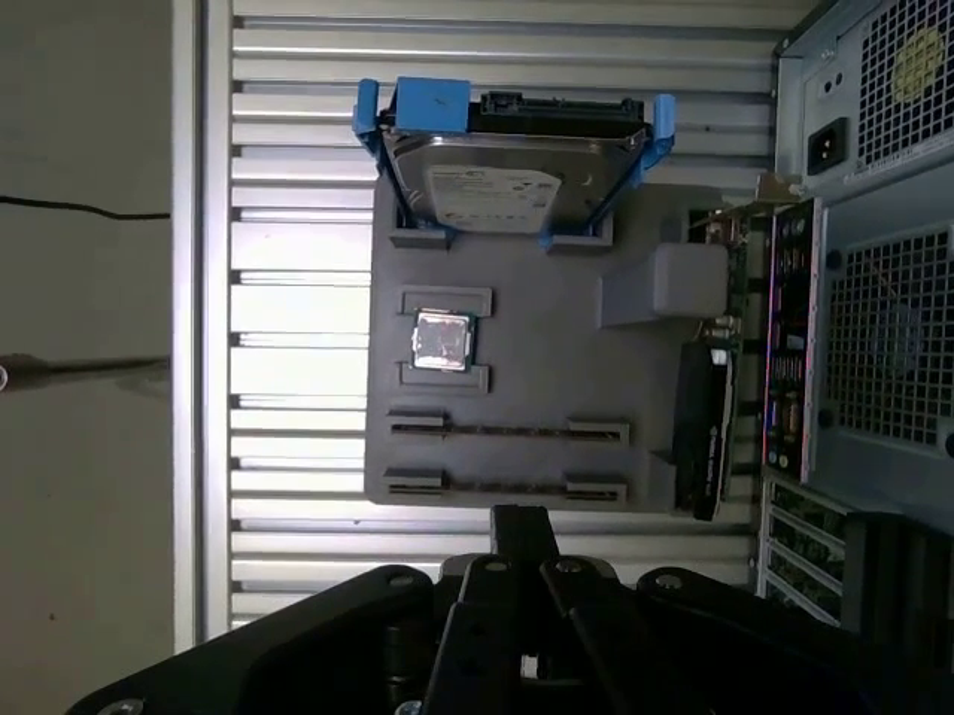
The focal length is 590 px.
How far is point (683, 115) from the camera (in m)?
0.370
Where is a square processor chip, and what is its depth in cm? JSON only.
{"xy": [441, 343], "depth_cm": 35.4}
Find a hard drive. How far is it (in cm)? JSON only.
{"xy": [509, 163], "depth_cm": 23.6}
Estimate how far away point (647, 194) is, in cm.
36.7
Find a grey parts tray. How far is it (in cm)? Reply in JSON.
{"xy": [558, 413], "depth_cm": 36.7}
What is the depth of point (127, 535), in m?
1.166
